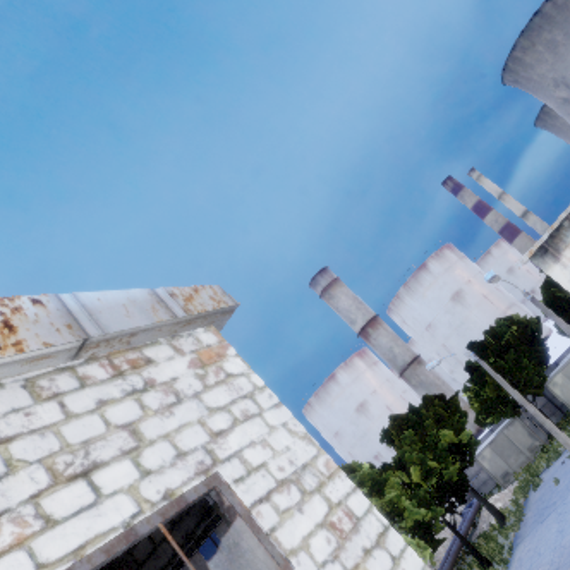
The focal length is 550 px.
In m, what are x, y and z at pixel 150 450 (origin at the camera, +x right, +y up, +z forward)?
(-1.10, -1.37, 5.10)

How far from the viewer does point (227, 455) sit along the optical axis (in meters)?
5.53

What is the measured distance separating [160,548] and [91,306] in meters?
3.47

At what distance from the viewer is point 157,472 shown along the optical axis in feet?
16.3

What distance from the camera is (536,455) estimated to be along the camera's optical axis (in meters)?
44.5

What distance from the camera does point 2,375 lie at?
4.81 m

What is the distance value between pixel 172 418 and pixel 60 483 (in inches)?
48.0

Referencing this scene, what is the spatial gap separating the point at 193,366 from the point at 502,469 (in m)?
46.7

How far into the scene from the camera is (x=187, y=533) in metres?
7.12

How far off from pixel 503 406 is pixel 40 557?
45.6 m

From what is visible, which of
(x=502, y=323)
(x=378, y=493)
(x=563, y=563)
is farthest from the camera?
(x=502, y=323)

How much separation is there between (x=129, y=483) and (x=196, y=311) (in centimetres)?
215

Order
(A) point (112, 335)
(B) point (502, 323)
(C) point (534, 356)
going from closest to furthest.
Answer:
(A) point (112, 335)
(C) point (534, 356)
(B) point (502, 323)

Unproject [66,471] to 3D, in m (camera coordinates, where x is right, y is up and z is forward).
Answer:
(-1.57, -1.34, 4.56)

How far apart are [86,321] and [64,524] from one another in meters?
1.77

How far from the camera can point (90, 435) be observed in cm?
490

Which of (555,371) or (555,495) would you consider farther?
(555,371)

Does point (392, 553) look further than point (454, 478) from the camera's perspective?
No

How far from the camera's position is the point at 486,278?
65.8 feet

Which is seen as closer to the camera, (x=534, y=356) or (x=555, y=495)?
(x=555, y=495)

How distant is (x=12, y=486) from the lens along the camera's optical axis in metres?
4.27

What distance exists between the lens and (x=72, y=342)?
515 cm

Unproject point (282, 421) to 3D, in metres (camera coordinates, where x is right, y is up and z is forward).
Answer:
(0.03, -1.46, 6.34)
